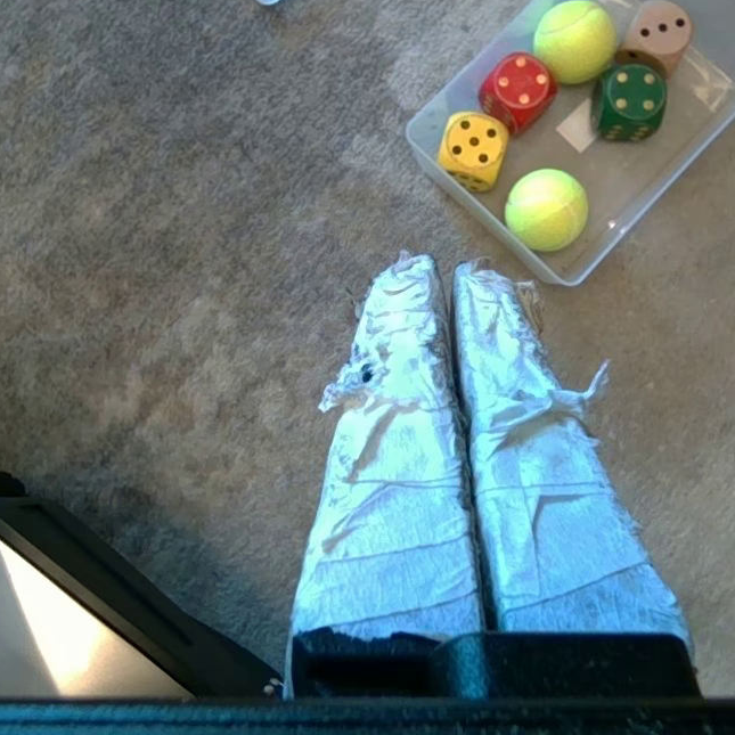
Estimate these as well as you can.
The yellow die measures 5.1 cm across.
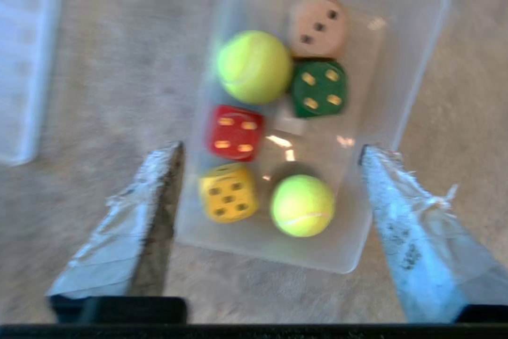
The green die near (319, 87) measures 5.6 cm across.
